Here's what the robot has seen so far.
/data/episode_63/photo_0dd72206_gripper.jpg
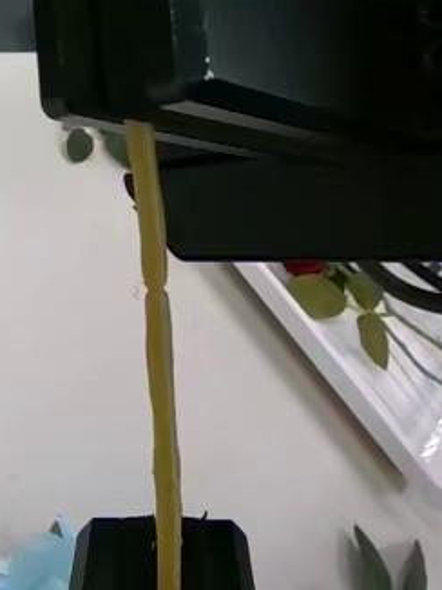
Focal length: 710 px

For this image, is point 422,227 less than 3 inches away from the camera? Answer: no
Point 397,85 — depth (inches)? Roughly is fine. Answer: ~4 inches
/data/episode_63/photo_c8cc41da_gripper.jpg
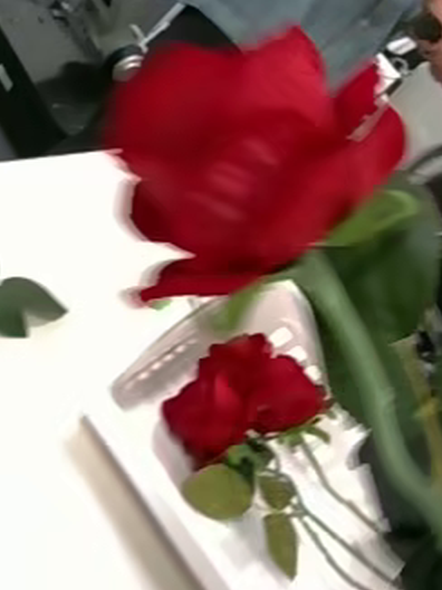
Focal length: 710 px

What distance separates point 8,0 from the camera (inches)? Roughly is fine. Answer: ~85 inches
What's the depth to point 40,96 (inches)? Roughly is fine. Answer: ~78 inches
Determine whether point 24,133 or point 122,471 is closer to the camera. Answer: point 122,471
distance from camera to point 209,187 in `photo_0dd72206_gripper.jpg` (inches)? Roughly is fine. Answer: ~5 inches
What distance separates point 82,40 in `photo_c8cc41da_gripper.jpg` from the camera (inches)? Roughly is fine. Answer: ~92 inches
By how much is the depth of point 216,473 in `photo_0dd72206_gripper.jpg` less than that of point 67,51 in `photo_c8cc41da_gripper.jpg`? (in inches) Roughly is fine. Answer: 66 inches
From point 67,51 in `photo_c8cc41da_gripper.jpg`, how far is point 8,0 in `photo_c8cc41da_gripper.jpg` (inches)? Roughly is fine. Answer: ~10 inches
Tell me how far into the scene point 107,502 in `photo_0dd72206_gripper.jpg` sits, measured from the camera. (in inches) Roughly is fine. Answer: ~19 inches
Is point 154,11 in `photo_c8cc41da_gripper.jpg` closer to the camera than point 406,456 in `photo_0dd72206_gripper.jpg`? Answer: no
